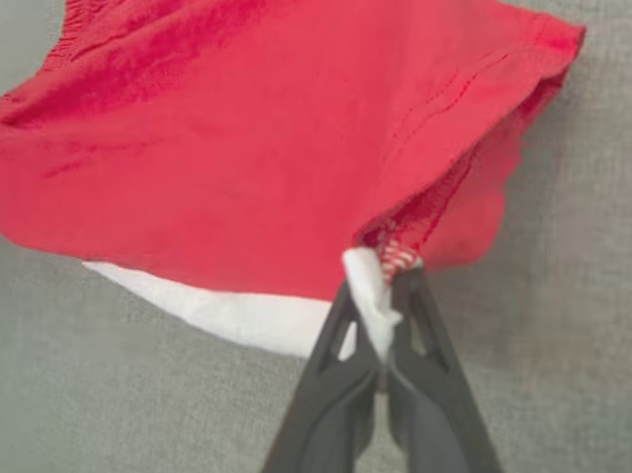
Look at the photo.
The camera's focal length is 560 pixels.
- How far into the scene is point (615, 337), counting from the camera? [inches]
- About 6.0 in
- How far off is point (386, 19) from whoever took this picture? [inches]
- About 8.1 in
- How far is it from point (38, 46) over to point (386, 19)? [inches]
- About 11.6 in
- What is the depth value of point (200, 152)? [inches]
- About 9.5 in
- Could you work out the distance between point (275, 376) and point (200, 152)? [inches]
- About 3.8 in
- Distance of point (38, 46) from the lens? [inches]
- About 15.8 in
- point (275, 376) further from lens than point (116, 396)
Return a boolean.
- False
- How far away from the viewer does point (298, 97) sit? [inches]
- About 8.9 in
